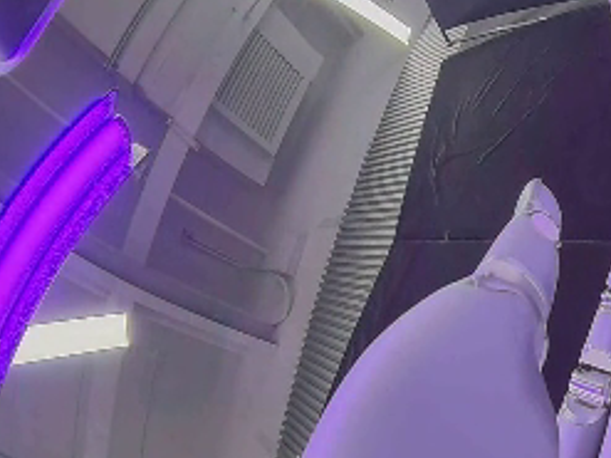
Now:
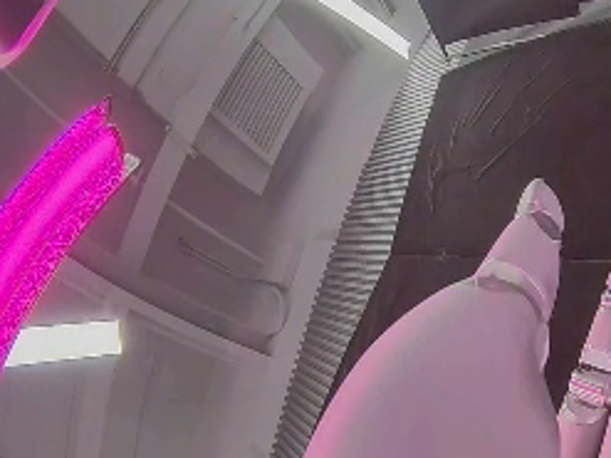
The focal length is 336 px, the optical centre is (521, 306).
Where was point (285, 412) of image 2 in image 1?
[292, 399]
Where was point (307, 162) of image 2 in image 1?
[310, 150]
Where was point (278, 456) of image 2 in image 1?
[285, 442]
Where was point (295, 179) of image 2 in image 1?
[298, 168]
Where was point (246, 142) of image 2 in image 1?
[247, 132]
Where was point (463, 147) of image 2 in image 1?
[466, 131]
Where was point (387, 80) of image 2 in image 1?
[388, 66]
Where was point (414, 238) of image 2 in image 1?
[418, 223]
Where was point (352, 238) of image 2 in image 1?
[356, 225]
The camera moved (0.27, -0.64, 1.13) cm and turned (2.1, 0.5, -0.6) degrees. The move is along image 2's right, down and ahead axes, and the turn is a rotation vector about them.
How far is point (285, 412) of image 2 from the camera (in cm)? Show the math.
Same point in image 1: (292, 399)
Lens distortion: too large to triangulate
Estimated depth ≈ 126.6 cm
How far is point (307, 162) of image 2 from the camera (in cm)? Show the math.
Same point in image 1: (310, 150)
Lens distortion: too large to triangulate
Estimated depth ≈ 171.9 cm
